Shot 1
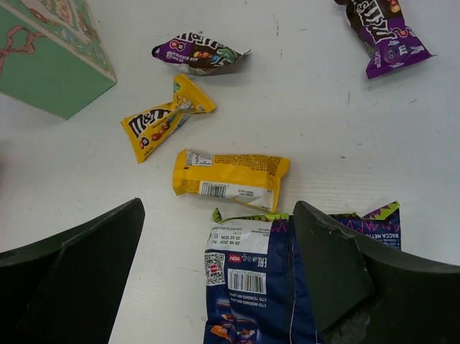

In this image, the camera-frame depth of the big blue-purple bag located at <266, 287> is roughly 24.6 cm.
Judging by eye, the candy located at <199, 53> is 35.0 cm from the camera.
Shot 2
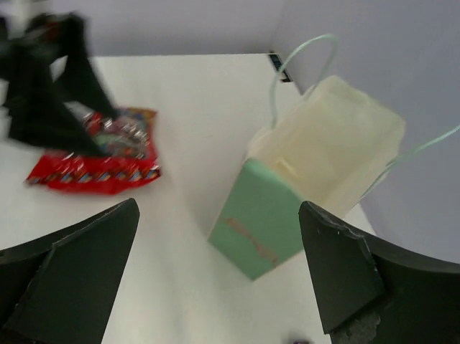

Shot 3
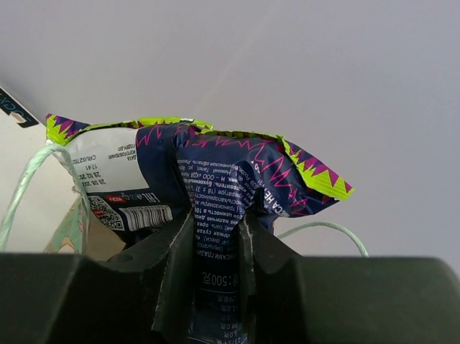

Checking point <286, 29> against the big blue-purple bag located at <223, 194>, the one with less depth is the big blue-purple bag located at <223, 194>.
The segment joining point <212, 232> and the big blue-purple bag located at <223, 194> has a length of 1.7 cm.
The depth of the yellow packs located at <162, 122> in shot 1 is 34.9 cm.
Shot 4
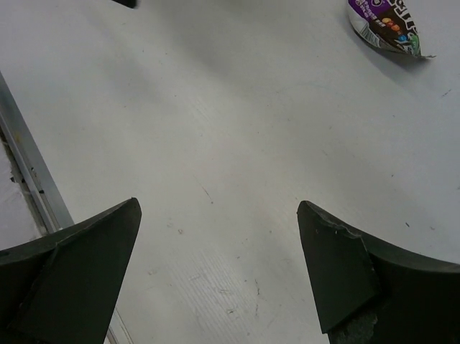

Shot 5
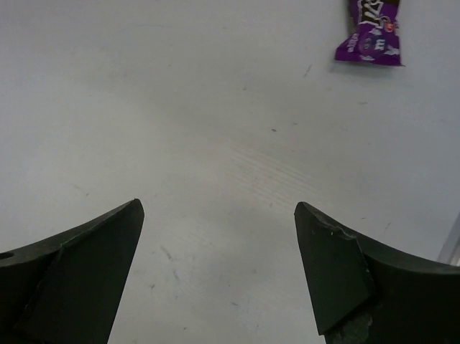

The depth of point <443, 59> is 27.2 cm.
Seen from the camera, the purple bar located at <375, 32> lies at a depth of 25.2 cm.
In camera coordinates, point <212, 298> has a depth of 27.3 cm.
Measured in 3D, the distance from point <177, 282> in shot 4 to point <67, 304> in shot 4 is 23.1 cm.
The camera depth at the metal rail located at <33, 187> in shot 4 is 37.6 cm.
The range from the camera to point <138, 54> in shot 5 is 29.4 cm.
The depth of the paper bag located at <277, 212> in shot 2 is 29.2 cm.
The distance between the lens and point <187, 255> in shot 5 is 27.7 cm.
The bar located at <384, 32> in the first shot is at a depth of 29.2 cm.
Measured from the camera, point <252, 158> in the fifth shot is 27.9 cm away.
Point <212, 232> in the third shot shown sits 11.7 cm from the camera.
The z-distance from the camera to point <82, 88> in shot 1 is 41.7 cm.
